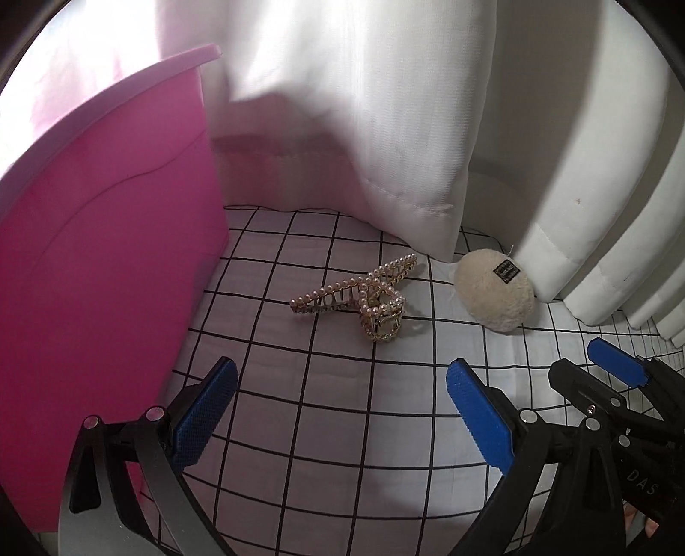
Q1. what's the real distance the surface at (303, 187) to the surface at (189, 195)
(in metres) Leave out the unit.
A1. 0.128

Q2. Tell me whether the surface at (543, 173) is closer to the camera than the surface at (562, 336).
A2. yes

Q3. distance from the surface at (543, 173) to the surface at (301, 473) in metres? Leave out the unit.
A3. 0.302

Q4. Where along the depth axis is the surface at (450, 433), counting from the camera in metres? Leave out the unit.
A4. 0.154

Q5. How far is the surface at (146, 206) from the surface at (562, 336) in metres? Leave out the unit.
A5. 0.357

